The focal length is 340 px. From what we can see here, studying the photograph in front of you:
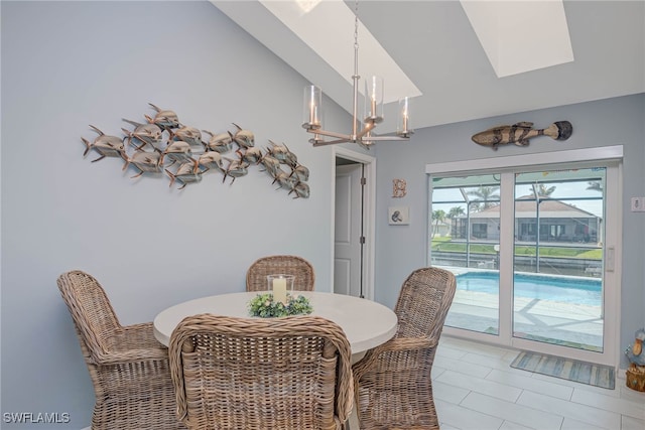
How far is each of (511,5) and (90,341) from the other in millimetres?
3427

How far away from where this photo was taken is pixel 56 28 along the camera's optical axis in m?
1.86

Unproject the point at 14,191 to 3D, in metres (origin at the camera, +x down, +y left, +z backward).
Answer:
(-0.12, 1.55, -1.73)

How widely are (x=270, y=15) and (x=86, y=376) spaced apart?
273 cm

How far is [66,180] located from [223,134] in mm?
1067

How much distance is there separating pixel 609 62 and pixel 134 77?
3.29m

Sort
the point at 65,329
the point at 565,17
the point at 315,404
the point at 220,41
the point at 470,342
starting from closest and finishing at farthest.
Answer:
1. the point at 315,404
2. the point at 65,329
3. the point at 565,17
4. the point at 220,41
5. the point at 470,342

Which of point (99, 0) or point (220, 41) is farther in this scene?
point (220, 41)

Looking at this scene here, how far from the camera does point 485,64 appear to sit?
108 inches

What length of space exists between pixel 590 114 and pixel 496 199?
3.60ft

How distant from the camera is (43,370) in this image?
184cm

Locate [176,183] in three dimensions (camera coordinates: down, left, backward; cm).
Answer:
(-22, 101, -239)

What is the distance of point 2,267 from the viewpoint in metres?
1.71

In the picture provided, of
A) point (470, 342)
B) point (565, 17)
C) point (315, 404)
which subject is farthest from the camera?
point (470, 342)

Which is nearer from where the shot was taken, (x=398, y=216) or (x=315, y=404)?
(x=315, y=404)

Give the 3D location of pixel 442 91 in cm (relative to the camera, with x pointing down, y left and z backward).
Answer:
(-115, -112, -319)

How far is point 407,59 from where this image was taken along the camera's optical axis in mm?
2842

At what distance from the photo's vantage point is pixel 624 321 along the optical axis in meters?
2.85

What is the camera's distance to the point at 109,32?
2.05 meters

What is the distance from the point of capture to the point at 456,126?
373 centimetres

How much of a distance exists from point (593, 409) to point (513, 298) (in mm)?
1297

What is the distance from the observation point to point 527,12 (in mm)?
2613

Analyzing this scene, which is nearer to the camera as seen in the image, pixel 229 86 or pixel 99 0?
pixel 99 0
